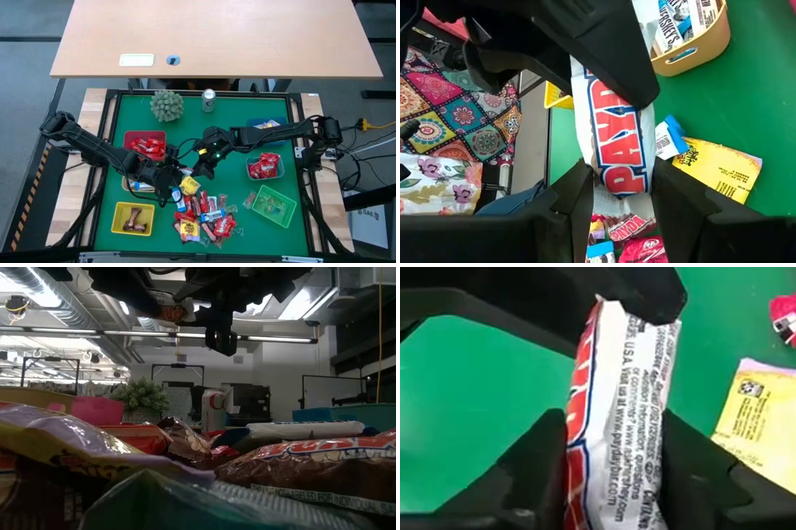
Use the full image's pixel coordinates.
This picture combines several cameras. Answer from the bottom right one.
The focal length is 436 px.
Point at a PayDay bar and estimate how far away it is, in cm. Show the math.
Location: (619, 447)
Opposite edges: (566, 445), (661, 450)
Apparent size = sqrt((661 - 566)^2 + (450 - 445)^2) = 95 px
Actual size ≈ 1.9 cm
Depth = focal length * actual size / apparent size = 436 * 1.9 / 95 = 8.7 cm
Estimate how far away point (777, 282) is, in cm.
26.0
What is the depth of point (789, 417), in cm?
22.8
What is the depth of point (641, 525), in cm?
8.2
